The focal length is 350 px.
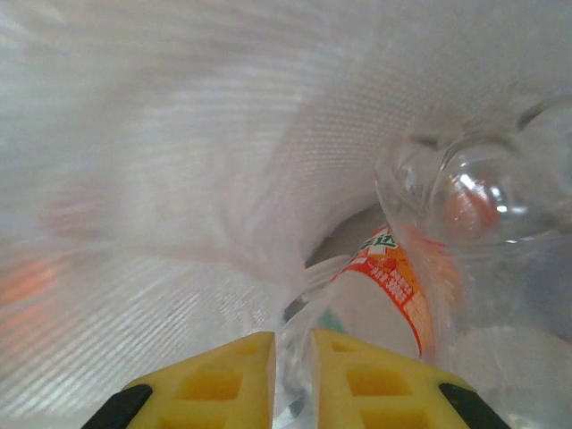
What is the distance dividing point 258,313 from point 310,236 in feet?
0.231

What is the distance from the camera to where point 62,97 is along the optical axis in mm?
347

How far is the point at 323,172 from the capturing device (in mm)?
269

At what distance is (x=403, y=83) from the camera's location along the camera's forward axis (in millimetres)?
262

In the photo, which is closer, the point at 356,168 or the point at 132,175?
the point at 356,168

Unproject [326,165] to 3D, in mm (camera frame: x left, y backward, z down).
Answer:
(-31, -269, -40)

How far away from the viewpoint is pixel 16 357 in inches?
10.78

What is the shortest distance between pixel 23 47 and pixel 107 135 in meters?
0.130

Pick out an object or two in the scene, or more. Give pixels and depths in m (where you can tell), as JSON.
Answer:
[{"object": "bag liner", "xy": [179, 134], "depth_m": 0.307}, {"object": "orange-labelled bottle", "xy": [384, 286]}]

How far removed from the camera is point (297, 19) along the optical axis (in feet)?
0.956

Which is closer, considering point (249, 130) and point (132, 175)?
point (249, 130)

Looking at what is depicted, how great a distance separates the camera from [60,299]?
0.958 ft

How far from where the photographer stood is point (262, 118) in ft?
0.946

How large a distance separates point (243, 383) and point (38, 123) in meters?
0.390

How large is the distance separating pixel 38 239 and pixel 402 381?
12.81 inches

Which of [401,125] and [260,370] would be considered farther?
[401,125]

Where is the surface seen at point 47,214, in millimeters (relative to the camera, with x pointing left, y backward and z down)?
(211, -310, -4)

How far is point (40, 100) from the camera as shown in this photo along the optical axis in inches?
13.89
